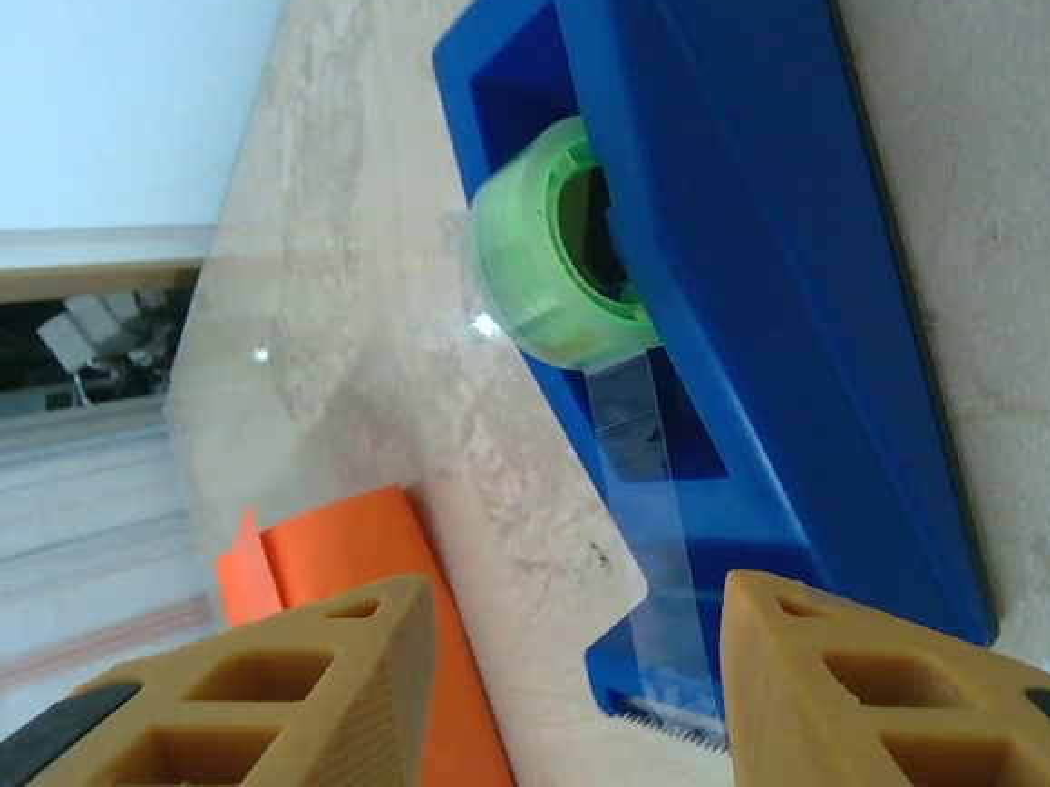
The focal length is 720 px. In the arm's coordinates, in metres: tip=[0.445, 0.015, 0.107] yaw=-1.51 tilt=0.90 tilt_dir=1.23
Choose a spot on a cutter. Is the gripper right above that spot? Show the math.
Cutter: pixel (671, 706)
Going straight down, the gripper lands at: (774, 520)
Gap right in the picture ≈ -0.009 m
Gap up in the picture ≈ -0.033 m
Picture right, in the arm's axes = (cos(yaw), sin(yaw)) = (cos(-1.51), sin(-1.51)) = (0.061, -0.998)
Picture up, in the arm's axes = (-sin(yaw), cos(yaw)) = (0.998, 0.061)
Move = gap right · picture right + gap up · picture up = -0.009 · (0.061, -0.998) + (-0.033) · (0.998, 0.061) = (-0.033, 0.007) m
Target = tip + move = (0.445, 0.015) + (-0.033, 0.007) = (0.412, 0.022) m
Distance to move = √((-0.033)² + 0.007²) = 0.034 m
Lined up (within 0.02 m)? 0.034 ≥ 0.02, so no
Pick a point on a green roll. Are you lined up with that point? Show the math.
Green roll: pixel (554, 252)
Going straight down, the gripper lands at: (774, 520)
Gap right in the picture ≈ -0.025 m
Gap up in the picture ≈ 0.045 m
Picture right, in the arm's axes = (cos(yaw), sin(yaw)) = (cos(-1.51), sin(-1.51)) = (0.061, -0.998)
Picture up, in the arm's axes = (-sin(yaw), cos(yaw)) = (0.998, 0.061)
Move = gap right · picture right + gap up · picture up = -0.025 · (0.061, -0.998) + 0.045 · (0.998, 0.061) = (0.043, 0.028) m
Target = tip + move = (0.445, 0.015) + (0.043, 0.028) = (0.488, 0.043) m
Distance to move = √(0.043² + 0.028²) = 0.051 m
Lined up (within 0.02 m)? 0.051 ≥ 0.02, so no
